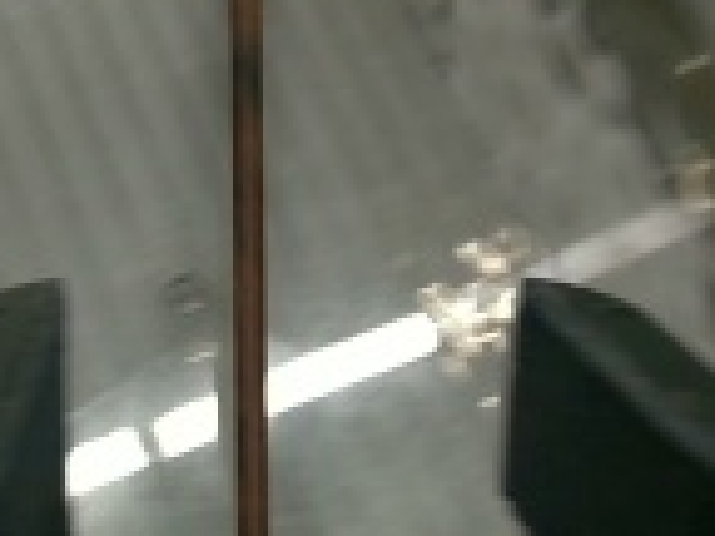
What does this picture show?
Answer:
A thin brown rod stands upright in the view between two dark gripper fingers, in front of a grey surface with a bright diagonal streak and some blurry gold-toned shapes.
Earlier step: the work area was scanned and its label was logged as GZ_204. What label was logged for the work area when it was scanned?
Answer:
The label logged for the work area was GZ_204.
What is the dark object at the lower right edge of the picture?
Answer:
A gripper finger
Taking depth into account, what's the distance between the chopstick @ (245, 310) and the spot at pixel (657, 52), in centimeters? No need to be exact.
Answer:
About 9 cm
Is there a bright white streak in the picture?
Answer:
Yes, a bright white streak runs diagonally across the picture.
